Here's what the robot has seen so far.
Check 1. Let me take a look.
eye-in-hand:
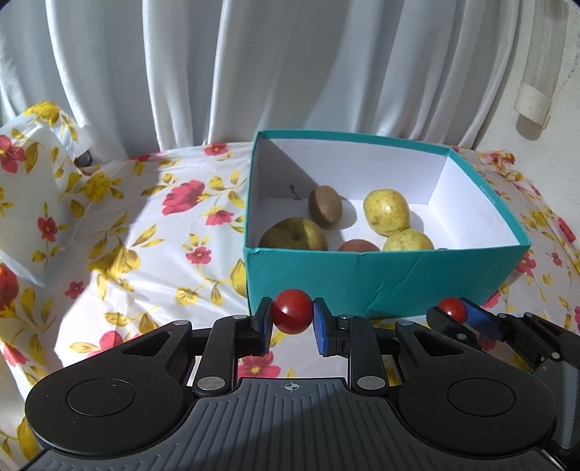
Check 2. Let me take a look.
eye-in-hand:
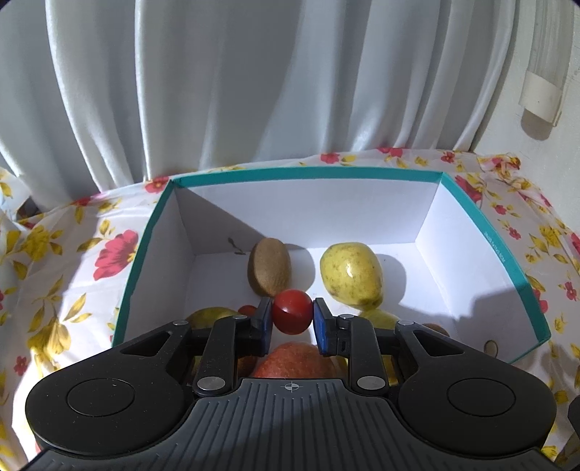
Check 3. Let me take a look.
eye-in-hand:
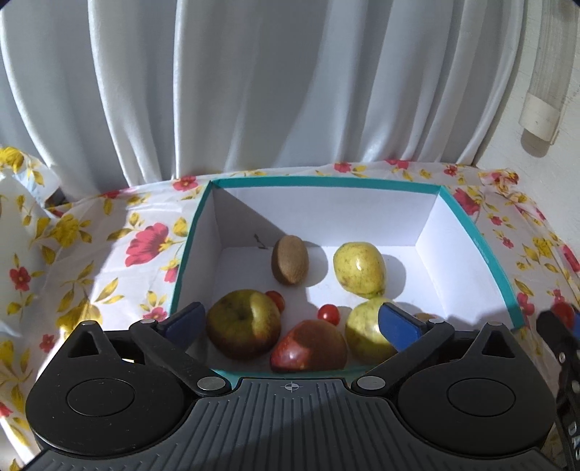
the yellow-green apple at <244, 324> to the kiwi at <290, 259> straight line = 10 cm
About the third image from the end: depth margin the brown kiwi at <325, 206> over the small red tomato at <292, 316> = 20 cm
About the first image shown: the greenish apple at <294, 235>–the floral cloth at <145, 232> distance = 21 cm
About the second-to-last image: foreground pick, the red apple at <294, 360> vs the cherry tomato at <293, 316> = The cherry tomato
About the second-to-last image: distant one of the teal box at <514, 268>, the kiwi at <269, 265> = The kiwi
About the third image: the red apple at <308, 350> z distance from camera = 20 cm
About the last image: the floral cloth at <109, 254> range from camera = 34 cm
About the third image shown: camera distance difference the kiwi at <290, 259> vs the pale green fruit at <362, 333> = 7 cm
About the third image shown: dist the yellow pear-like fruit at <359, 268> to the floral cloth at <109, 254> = 35 cm
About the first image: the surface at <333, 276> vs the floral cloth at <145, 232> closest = The surface at <333, 276>
